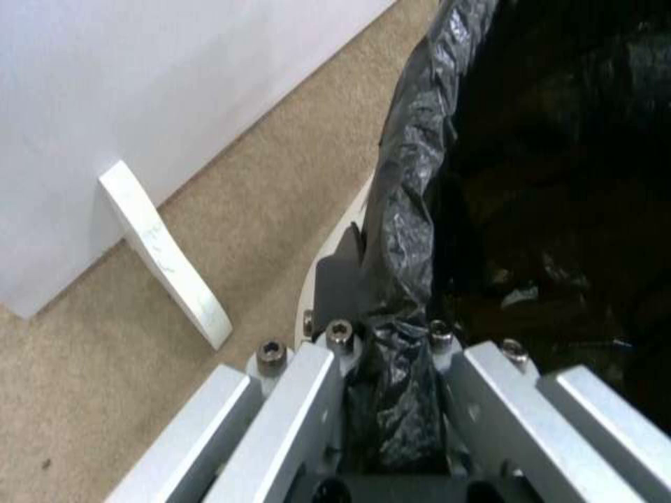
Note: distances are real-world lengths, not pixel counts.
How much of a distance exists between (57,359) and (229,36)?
0.283m

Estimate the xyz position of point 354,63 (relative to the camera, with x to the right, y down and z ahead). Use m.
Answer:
(0.033, -0.224, 0.539)

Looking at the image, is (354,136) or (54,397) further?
(354,136)

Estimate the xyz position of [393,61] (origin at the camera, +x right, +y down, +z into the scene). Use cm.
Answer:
(9.7, -23.5, 56.1)

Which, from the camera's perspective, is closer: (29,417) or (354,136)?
(29,417)

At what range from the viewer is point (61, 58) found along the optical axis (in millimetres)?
211

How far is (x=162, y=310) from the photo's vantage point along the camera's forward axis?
1.187 ft

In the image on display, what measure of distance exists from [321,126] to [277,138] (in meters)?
0.066

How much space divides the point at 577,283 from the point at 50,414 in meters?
0.434

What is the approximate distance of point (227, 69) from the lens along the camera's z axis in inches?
13.36

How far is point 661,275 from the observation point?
18.9cm

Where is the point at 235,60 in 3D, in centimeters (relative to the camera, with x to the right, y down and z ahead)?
(-9.9, -14.3, 34.0)

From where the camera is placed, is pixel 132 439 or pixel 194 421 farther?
pixel 132 439

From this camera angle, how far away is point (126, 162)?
30.1 centimetres

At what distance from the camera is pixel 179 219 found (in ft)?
1.303

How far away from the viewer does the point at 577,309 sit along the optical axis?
21.2 centimetres

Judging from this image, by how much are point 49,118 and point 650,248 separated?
0.378 meters

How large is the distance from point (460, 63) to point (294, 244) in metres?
0.326

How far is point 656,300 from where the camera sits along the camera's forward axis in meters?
0.191

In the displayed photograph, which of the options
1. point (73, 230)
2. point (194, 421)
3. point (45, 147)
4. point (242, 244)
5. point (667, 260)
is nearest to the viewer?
point (194, 421)

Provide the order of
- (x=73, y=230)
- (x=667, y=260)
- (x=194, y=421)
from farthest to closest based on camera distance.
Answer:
(x=73, y=230), (x=667, y=260), (x=194, y=421)

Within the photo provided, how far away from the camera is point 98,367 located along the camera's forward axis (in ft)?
1.084

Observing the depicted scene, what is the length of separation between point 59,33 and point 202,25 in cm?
10.7
